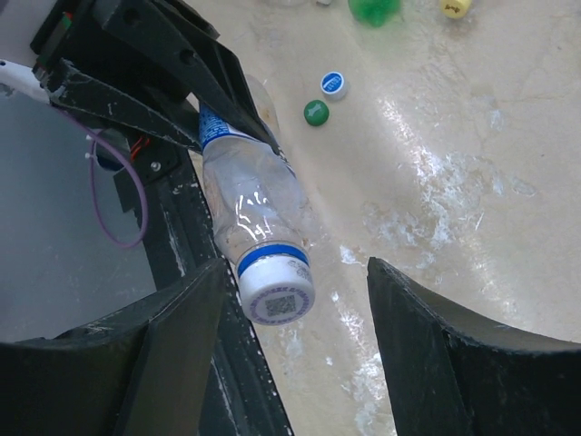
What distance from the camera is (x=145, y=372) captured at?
3.01 inches

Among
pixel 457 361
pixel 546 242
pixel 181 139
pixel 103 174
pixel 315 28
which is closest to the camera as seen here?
pixel 457 361

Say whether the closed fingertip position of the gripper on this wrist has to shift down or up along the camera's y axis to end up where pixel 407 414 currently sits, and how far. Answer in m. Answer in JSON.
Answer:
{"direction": "down", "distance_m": 0.035}

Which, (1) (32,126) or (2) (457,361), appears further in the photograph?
(1) (32,126)

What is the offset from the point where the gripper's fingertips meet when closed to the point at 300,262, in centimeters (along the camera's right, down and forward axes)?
(0.3, -0.3, -0.6)

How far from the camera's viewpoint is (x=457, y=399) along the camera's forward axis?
0.067m

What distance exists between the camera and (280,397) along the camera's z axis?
0.402 metres

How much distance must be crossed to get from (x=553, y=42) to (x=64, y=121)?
2.288 feet

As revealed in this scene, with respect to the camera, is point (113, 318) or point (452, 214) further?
point (452, 214)

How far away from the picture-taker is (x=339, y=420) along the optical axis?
376mm

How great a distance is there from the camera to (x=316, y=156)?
1.417ft

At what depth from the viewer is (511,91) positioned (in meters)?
0.366

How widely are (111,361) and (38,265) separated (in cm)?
63.3

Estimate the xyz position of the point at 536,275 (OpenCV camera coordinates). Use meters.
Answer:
(0.225, 0.049, 0.334)

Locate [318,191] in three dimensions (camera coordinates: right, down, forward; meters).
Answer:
(0.024, -0.038, 0.424)

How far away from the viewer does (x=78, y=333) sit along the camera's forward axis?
2.92 inches

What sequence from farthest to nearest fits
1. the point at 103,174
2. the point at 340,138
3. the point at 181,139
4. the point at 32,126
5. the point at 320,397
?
the point at 32,126, the point at 103,174, the point at 340,138, the point at 320,397, the point at 181,139

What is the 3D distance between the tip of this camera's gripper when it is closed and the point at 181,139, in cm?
11.6

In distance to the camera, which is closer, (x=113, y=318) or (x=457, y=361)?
(x=457, y=361)

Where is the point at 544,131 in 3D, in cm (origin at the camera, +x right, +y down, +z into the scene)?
(24.4, -9.1, 35.0)

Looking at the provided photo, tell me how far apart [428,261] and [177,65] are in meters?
0.296

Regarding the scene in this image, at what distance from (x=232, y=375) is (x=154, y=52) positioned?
1.182ft

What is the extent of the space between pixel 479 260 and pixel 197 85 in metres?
0.305

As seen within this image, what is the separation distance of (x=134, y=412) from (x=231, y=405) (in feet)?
1.271

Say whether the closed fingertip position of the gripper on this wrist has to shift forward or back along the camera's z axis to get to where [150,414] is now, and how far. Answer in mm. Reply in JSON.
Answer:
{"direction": "back", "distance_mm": 70}

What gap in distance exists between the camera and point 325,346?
1.291ft

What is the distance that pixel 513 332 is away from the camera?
0.241ft
